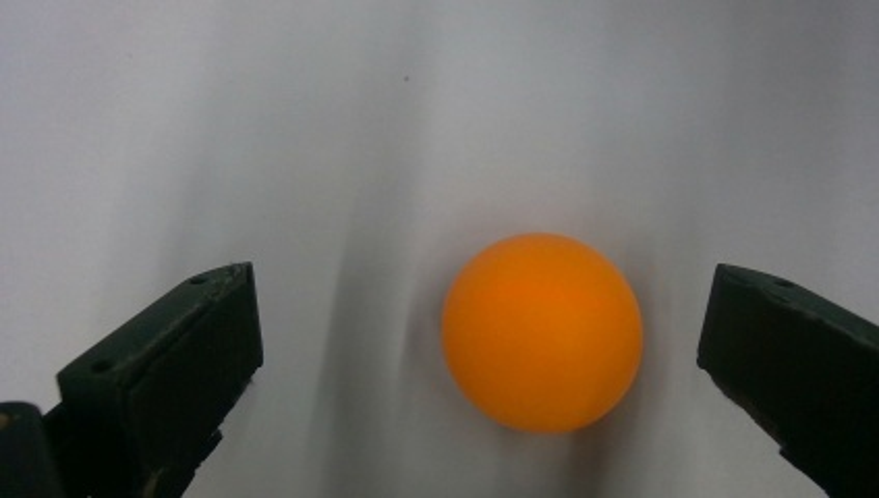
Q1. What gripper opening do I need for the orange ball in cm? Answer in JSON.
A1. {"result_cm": 3.8}

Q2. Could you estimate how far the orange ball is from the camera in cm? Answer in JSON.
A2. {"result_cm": 7.7}

